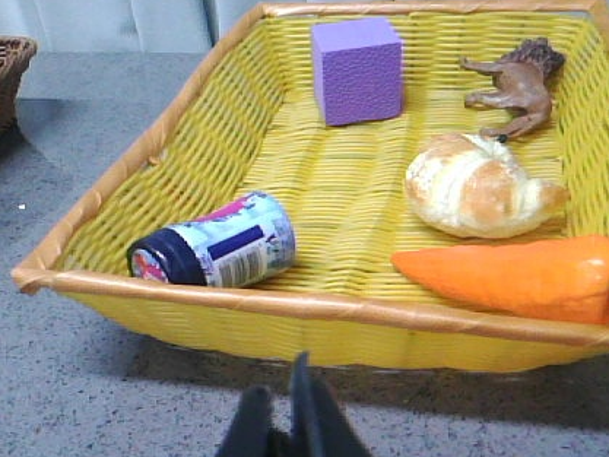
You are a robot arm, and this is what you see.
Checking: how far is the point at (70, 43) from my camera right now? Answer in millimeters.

825 millimeters

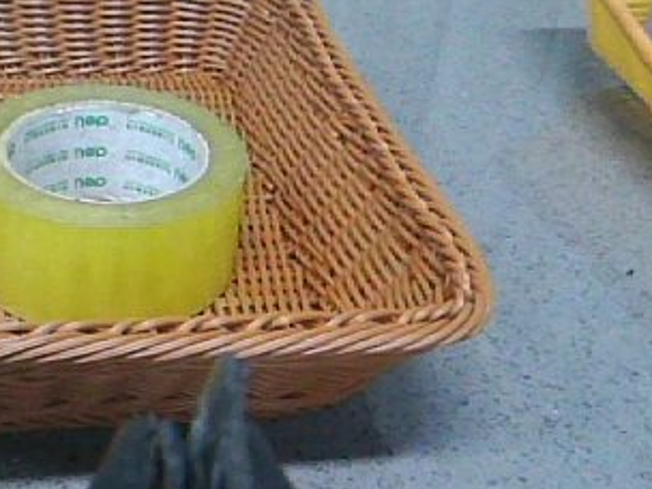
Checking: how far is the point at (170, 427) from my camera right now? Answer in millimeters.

110 millimeters

